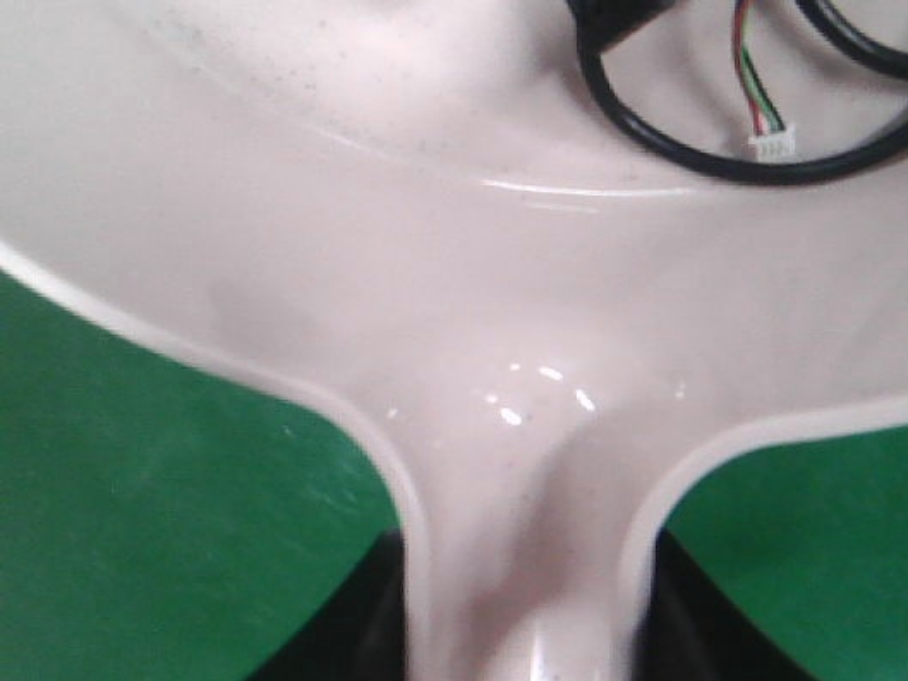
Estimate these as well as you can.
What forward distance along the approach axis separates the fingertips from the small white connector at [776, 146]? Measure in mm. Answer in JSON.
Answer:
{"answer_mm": 48}
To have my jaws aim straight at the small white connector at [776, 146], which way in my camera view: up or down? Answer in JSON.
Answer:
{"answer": "up"}
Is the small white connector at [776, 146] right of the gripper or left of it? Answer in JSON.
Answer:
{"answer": "right"}
